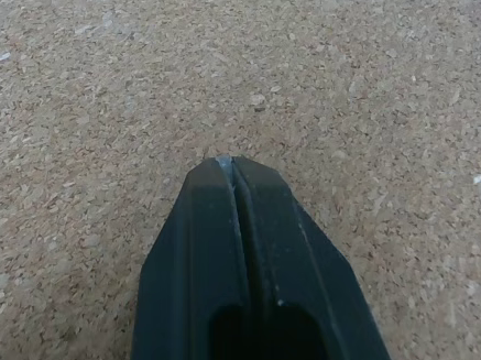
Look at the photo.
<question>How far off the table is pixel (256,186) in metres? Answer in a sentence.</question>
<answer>Relative to the table, the height of pixel (256,186) is 0.017 m.</answer>
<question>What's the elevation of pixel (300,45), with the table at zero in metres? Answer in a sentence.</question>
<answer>Pixel (300,45) is 0.000 m above the table.</answer>
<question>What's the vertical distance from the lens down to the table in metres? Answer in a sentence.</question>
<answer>The camera is 0.090 m above the table.</answer>
